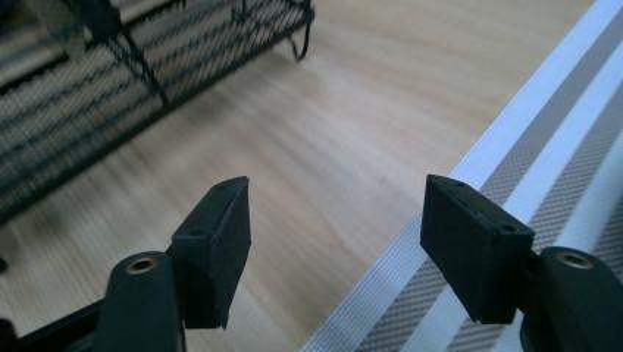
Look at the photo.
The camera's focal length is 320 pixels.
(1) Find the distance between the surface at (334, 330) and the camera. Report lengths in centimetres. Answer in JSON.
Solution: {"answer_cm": 11.7}
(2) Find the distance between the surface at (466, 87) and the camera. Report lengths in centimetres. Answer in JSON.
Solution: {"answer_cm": 17.9}
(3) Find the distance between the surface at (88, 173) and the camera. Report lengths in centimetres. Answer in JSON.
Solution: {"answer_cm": 16.7}
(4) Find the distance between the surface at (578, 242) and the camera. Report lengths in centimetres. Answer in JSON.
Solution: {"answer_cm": 12.7}
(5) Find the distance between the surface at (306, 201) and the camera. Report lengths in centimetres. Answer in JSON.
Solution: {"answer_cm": 14.8}
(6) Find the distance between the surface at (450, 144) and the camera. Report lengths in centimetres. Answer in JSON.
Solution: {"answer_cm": 15.9}
